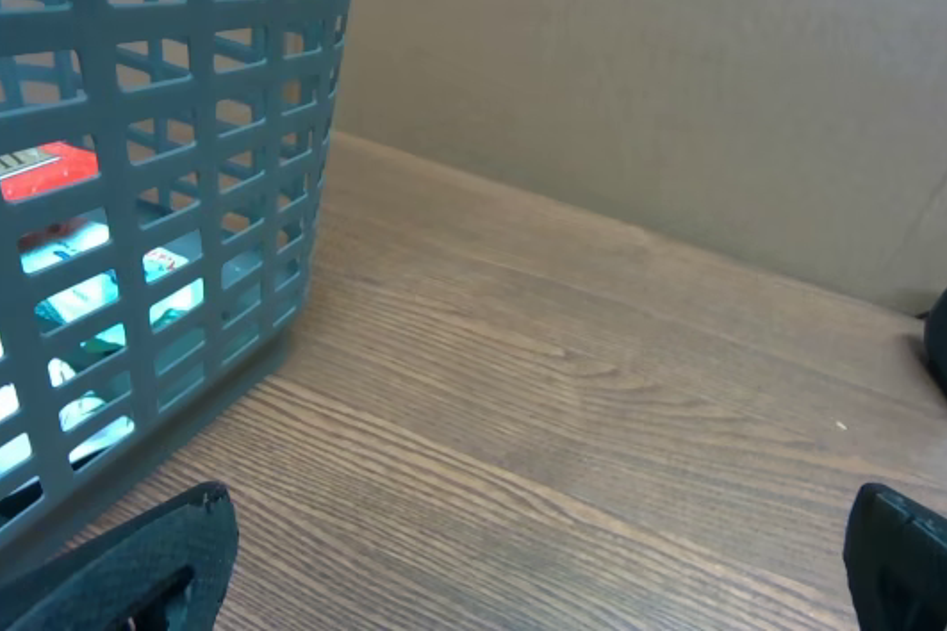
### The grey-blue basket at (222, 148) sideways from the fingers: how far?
10.6cm left

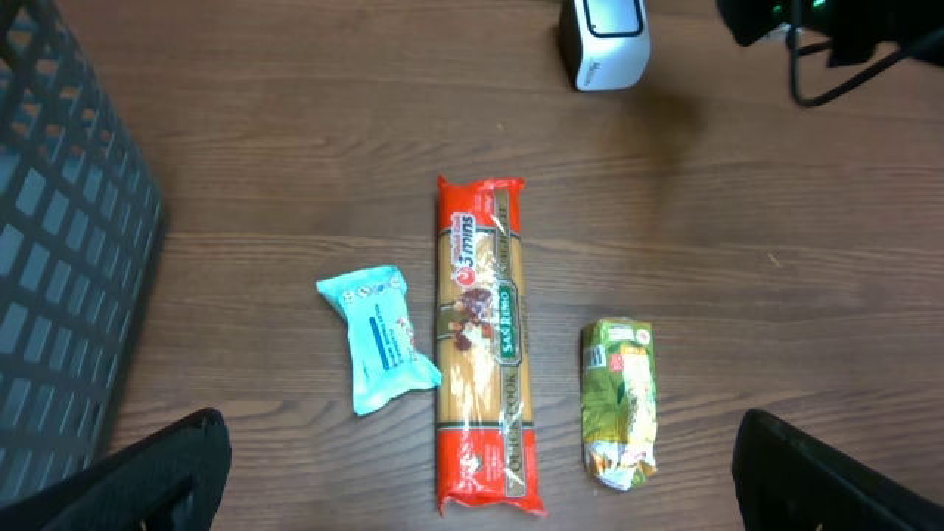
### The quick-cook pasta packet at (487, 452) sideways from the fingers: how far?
1.2cm right

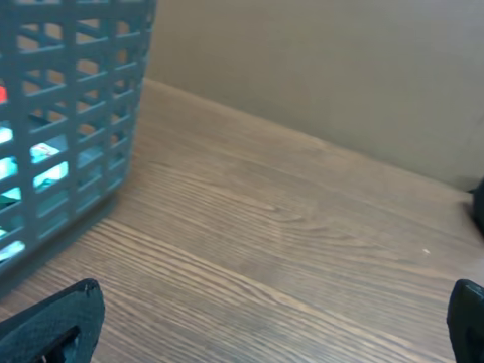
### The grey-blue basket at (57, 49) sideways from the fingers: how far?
11.0cm left

